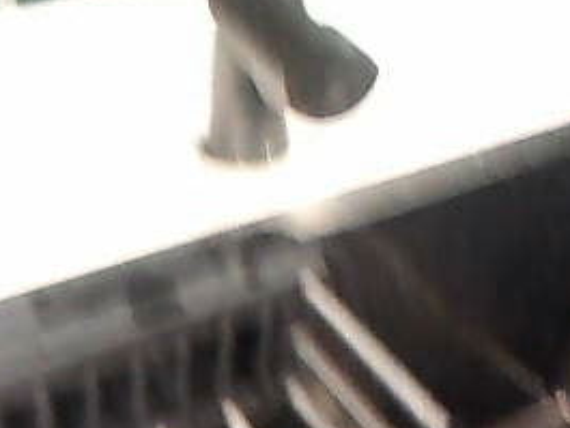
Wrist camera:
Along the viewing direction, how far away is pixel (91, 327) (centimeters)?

36.0 cm

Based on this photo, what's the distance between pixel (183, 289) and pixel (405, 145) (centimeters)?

16.5 cm

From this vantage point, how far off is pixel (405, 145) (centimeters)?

49.8 cm

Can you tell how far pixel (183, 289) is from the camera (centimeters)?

38.3 cm

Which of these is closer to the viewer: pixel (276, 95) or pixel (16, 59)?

pixel (276, 95)

